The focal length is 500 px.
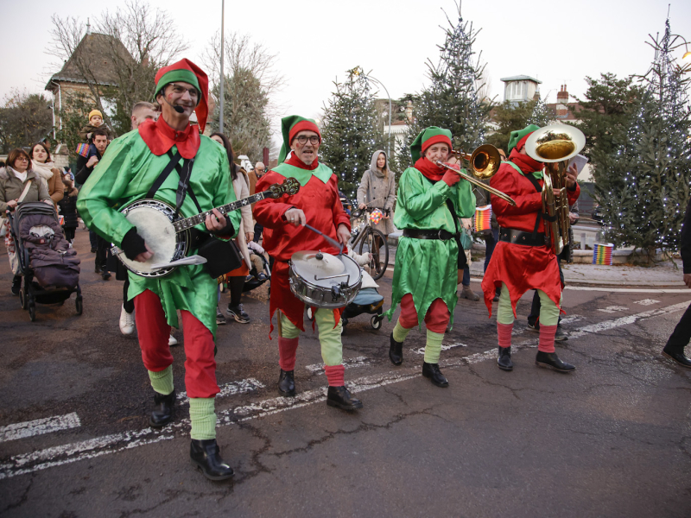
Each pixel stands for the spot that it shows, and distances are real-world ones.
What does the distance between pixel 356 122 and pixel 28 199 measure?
27.6ft

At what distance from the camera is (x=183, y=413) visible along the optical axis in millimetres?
3416

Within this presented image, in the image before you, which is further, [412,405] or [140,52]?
[140,52]

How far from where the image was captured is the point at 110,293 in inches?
272

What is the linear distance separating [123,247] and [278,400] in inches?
65.6

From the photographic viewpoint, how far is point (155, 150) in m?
2.74

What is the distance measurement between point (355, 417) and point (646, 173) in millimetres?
9420

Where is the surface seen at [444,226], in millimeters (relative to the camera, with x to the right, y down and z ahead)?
(793, -259, 3995)

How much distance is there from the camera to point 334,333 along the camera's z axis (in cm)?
346

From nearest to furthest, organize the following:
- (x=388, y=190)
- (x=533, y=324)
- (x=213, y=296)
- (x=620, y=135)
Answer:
(x=213, y=296) < (x=533, y=324) < (x=388, y=190) < (x=620, y=135)

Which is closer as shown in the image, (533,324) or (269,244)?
(269,244)

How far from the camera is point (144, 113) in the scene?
16.4 ft

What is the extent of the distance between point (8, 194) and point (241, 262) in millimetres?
4895

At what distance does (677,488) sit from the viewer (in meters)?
2.69

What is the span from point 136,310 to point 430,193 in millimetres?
2209

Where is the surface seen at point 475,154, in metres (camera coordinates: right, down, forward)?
(1.02, -0.82, 3.90)

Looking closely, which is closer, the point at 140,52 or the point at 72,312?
the point at 72,312

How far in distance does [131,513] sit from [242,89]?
3200 centimetres

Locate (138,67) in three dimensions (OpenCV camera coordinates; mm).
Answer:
(-10673, -9881, 26214)

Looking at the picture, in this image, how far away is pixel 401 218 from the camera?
414cm

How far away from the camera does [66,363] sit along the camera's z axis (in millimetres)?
4337

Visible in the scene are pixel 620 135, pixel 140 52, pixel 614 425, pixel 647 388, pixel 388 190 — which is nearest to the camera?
pixel 614 425

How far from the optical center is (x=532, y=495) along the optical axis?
259 cm
